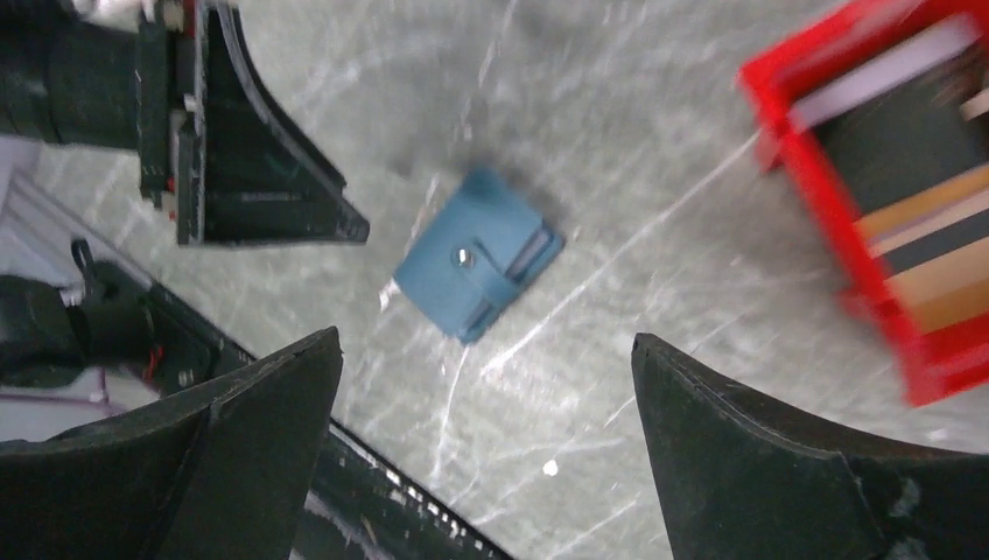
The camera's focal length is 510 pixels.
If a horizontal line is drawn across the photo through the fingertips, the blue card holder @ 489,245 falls above it.
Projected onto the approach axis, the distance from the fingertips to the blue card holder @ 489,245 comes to 15 centimetres.
